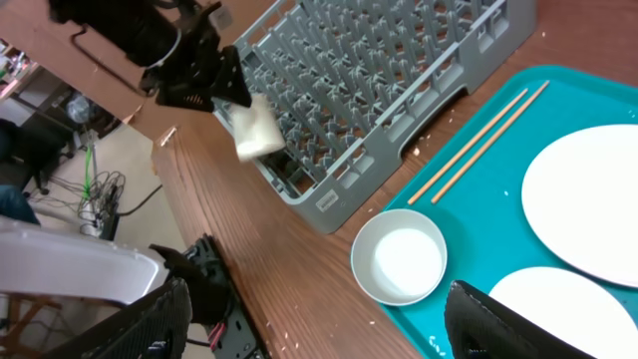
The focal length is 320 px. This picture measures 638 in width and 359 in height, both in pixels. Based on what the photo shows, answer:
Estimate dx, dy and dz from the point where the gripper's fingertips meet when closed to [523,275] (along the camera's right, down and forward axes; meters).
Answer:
(0.214, 0.066, 0.235)

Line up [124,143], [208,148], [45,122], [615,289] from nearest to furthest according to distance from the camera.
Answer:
[615,289] → [208,148] → [124,143] → [45,122]

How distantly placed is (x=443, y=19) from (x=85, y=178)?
137.12 inches

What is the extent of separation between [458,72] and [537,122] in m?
0.128

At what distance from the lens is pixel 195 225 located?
0.674 m

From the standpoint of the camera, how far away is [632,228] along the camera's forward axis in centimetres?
33.8

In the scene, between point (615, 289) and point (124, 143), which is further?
point (124, 143)

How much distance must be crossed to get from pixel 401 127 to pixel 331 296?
0.872ft

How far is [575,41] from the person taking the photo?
1.560 ft

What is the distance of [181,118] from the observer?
35.11 inches

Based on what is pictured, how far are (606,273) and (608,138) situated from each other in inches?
6.38

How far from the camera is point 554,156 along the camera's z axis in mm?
395

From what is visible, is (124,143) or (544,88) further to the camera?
(124,143)

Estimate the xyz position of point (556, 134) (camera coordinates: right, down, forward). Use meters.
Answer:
(0.316, -0.058, 0.421)

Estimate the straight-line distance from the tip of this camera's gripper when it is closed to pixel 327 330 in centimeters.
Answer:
39.1

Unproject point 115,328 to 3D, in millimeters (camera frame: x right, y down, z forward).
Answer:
(-40, 30, 64)

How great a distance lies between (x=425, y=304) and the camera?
1.312 ft

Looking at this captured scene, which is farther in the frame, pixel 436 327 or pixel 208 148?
pixel 208 148

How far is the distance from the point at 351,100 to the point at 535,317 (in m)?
0.433

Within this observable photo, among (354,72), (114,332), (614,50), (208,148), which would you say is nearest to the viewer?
(114,332)

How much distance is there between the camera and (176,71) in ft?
1.134

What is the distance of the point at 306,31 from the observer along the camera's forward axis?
0.767 m

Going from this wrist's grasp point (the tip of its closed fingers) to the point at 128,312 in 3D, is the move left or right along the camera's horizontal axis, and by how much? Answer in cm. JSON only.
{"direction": "left", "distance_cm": 4.2}

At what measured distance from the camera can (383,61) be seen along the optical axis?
596 millimetres

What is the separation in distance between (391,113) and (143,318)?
0.415 metres

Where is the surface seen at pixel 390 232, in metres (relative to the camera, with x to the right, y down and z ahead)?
(0.104, 0.077, 0.453)

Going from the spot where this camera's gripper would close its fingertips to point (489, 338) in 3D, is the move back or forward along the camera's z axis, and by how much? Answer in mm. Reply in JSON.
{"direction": "back", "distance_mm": 24}
